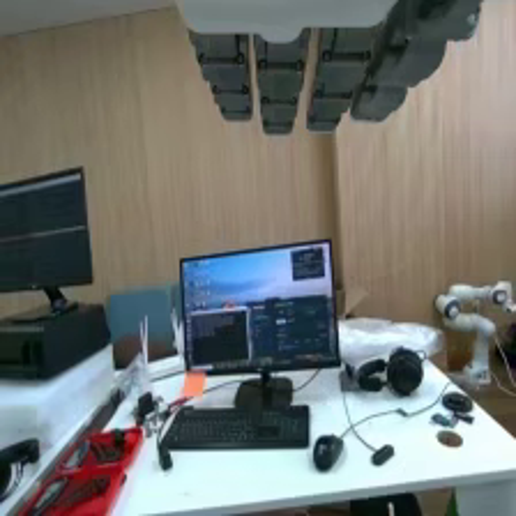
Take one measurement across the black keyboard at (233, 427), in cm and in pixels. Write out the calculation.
Actual span ≈ 42.6 cm
Edge pixels: (171, 427), (307, 427)
Span in the image = 307 - 171 = 136 px
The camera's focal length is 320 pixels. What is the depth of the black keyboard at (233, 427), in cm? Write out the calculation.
Distance = focal length * actual span / span in the image = 320 * 42.6 / 136 = 100.2 cm
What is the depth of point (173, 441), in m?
0.933
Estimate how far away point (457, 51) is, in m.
2.542
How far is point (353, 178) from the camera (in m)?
2.536
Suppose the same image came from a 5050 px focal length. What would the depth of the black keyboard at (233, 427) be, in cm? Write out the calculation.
Distance = focal length * actual span / span in the image = 5050 * 42.6 / 136 = 1581.8 cm
